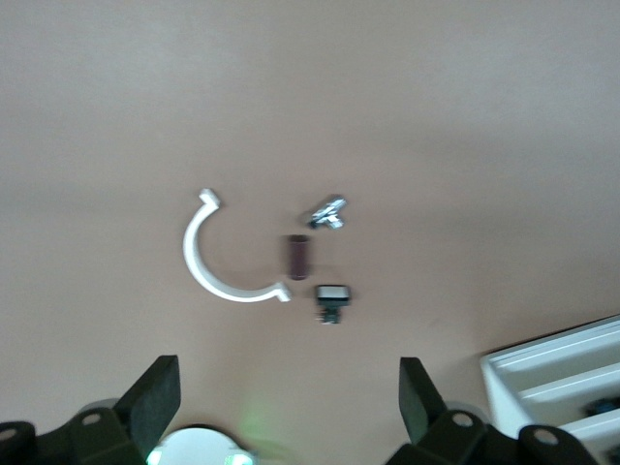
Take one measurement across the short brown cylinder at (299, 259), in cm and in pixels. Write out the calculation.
True size ≈ 6.6 cm
Edges: (299, 234), (299, 279)
Size in pixels = 279 - 234 = 45 px
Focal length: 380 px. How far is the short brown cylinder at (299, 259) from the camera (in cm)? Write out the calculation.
Distance = focal length × true size / size in pixels = 380 × 6.6 / 45 = 55.7 cm
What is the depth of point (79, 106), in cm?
47.8
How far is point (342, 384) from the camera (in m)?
0.652
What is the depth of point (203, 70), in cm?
46.7
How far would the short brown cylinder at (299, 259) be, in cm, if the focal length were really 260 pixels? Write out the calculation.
Distance = focal length × true size / size in pixels = 260 × 6.6 / 45 = 38.1 cm
